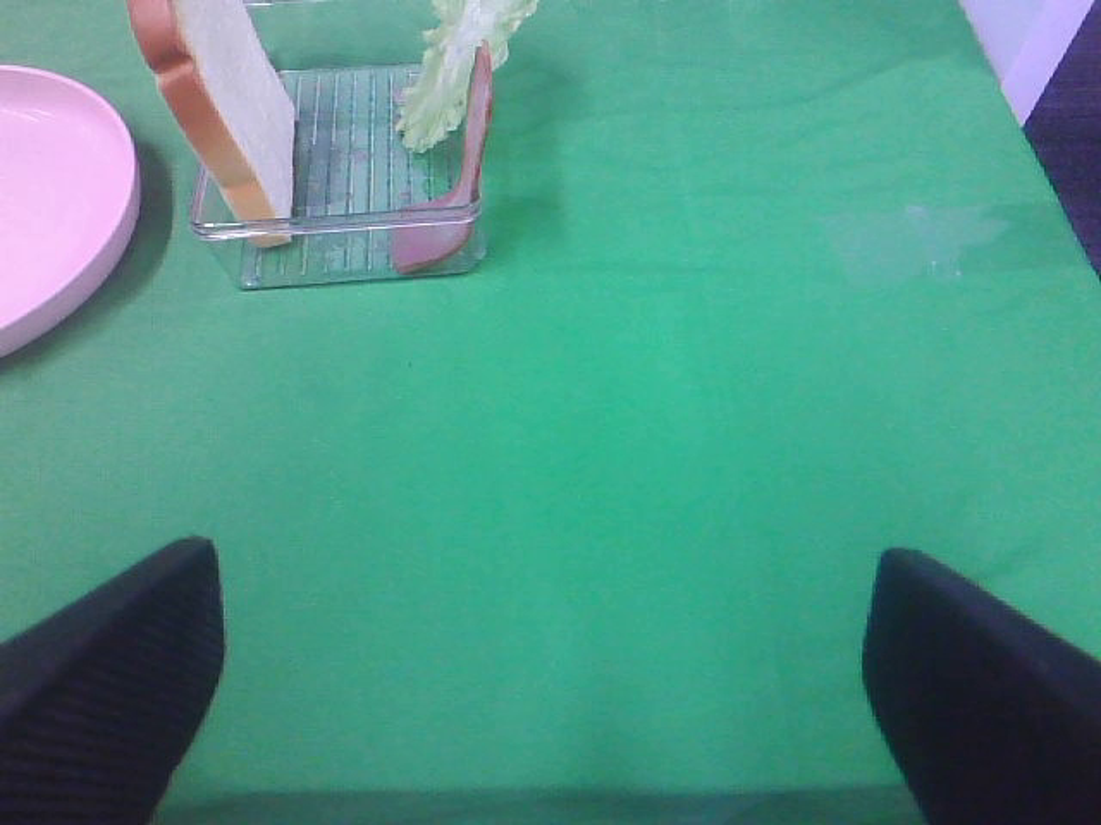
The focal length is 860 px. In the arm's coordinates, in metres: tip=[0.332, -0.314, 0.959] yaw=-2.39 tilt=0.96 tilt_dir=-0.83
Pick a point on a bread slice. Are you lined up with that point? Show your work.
Bread slice: pixel (219, 85)
Spot straight below the gripper: (527, 822)
Gap right in the image ≈ -0.134 m
Gap up in the image ≈ 0.273 m
Image right, in the arm's axes = (cos(yaw), sin(yaw)) = (cos(-2.39), sin(-2.39)) = (-0.731, -0.683)
Image up, in the arm's axes = (-sin(yaw), cos(yaw)) = (0.683, -0.731)
Move = gap right × image right + gap up × image up = -0.134 × (-0.731, -0.683) + 0.273 × (0.683, -0.731) = (0.284, -0.108) m
Goal = tip + move = (0.332, -0.314) + (0.284, -0.108) = (0.616, -0.422) m
Length of the move = √(0.284² + (-0.108)²) = 0.304 m
Lined up (within 0.02 m)? 0.304 ≥ 0.02, so no
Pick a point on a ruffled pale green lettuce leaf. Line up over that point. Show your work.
Ruffled pale green lettuce leaf: pixel (434, 103)
Spot straight below the gripper: (527, 822)
Gap right in the image ≈ -0.052 m
Gap up in the image ≈ 0.344 m
Image right, in the arm's axes = (cos(yaw), sin(yaw)) = (cos(-2.39), sin(-2.39)) = (-0.731, -0.683)
Image up, in the arm's axes = (-sin(yaw), cos(yaw)) = (0.683, -0.731)
Move = gap right × image right + gap up × image up = -0.052 × (-0.731, -0.683) + 0.344 × (0.683, -0.731) = (0.273, -0.216) m
Goal = tip + move = (0.332, -0.314) + (0.273, -0.216) = (0.605, -0.530) m
Length of the move = √(0.273² + (-0.216)²) = 0.348 m
Lined up already (within 0.02 m)? 0.348 ≥ 0.02, so no
